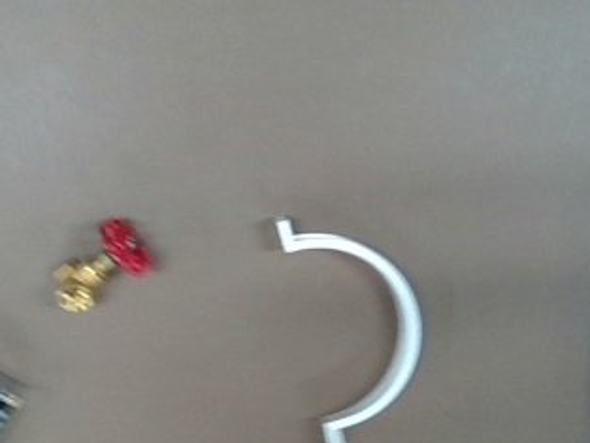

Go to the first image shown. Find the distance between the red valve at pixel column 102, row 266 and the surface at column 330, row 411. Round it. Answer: 9 inches
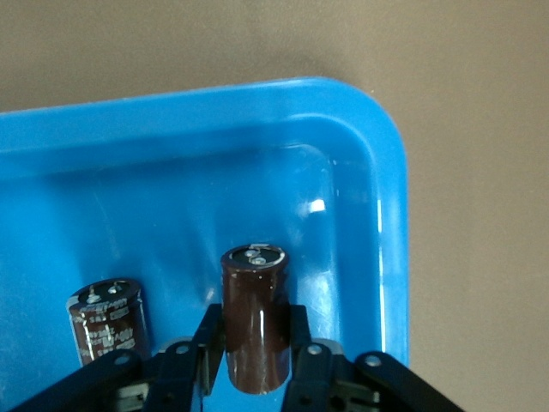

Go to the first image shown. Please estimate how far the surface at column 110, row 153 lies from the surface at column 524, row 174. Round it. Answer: 13 inches
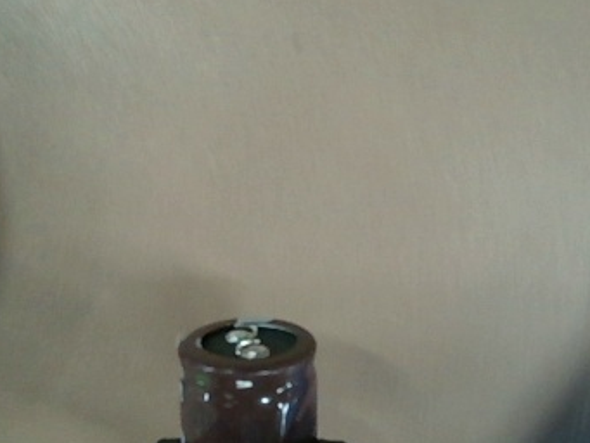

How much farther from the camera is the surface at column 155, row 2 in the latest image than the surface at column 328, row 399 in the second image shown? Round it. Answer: 4 inches
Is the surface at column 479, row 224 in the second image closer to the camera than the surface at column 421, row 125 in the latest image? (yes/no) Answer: yes
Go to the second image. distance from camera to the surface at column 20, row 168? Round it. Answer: 5 inches
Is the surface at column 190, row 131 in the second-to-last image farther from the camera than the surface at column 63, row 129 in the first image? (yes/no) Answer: no
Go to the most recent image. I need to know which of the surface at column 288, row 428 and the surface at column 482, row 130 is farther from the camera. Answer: the surface at column 482, row 130
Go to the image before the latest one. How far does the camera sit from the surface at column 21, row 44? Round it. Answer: 5 inches
